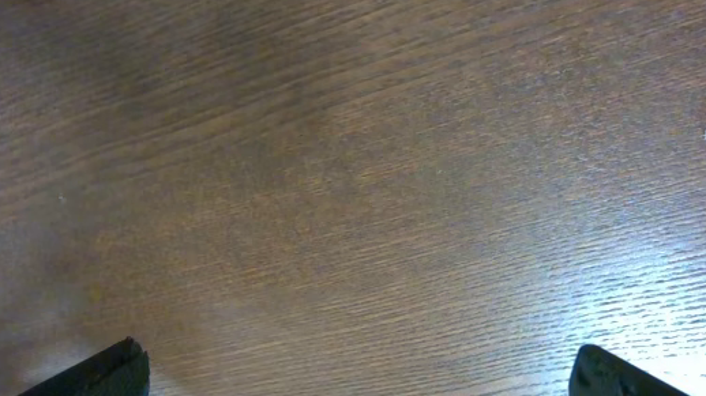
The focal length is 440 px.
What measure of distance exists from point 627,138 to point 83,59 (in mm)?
249

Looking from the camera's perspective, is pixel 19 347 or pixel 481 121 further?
pixel 19 347

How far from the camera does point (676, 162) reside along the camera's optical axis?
0.593ft

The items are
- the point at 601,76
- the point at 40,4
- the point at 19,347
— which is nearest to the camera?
the point at 601,76

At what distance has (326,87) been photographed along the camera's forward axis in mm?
197

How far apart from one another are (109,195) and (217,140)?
0.064 m

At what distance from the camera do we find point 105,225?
0.223 m

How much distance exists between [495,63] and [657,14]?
6.5 cm

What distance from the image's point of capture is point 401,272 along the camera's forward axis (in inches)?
8.04

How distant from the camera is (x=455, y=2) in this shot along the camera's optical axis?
18.5 cm

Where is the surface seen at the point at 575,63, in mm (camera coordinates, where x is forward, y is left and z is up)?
(181, -92, 56)

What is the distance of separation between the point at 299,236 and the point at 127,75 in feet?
0.366

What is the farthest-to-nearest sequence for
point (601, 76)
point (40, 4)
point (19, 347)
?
point (19, 347) → point (40, 4) → point (601, 76)

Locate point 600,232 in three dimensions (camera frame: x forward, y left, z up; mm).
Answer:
(189, -107, -15)

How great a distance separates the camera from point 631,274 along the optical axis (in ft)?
0.622

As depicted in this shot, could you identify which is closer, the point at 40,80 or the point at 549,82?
the point at 549,82

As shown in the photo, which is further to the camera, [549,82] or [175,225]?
[175,225]

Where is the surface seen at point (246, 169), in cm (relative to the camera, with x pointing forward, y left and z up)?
(20.8, 5.0, 1.3)

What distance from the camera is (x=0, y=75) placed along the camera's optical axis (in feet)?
0.722

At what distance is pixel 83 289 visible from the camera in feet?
0.756

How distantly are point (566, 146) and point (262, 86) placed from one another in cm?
13.5

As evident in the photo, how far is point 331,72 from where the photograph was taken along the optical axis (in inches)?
7.72

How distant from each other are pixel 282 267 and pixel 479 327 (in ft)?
0.315
